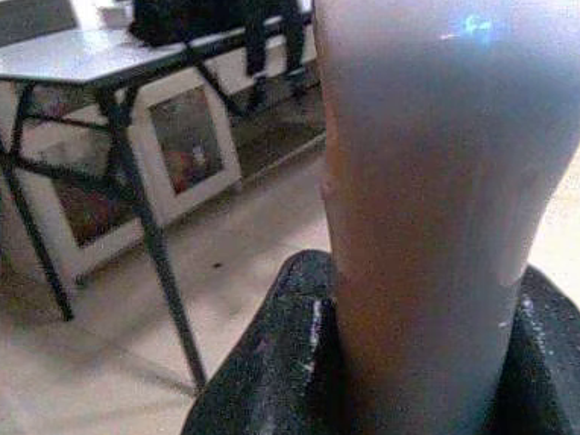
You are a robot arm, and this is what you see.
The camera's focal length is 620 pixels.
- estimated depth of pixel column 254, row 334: 7 centimetres
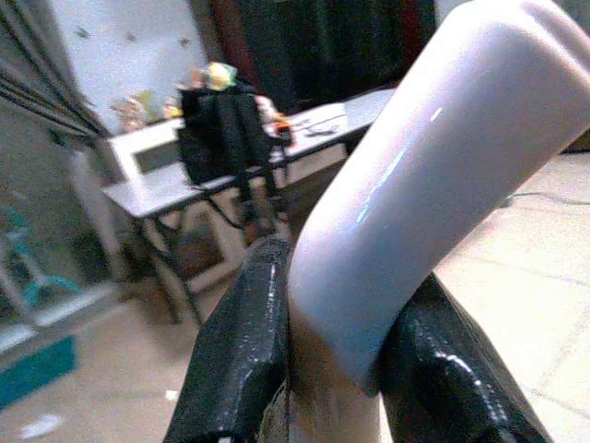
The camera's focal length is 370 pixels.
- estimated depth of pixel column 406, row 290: 6 centimetres
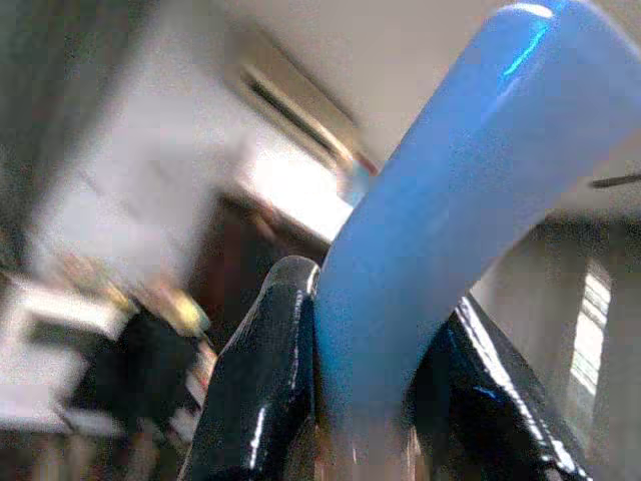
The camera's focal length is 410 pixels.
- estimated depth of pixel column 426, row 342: 6 centimetres
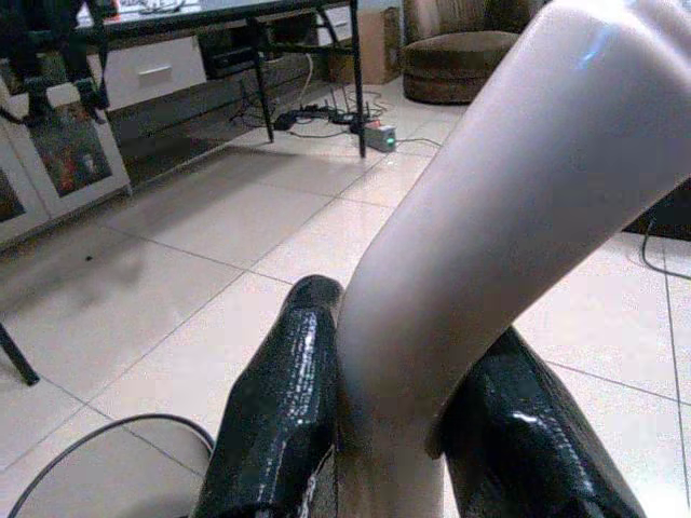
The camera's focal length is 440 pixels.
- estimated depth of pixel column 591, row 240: 6 centimetres
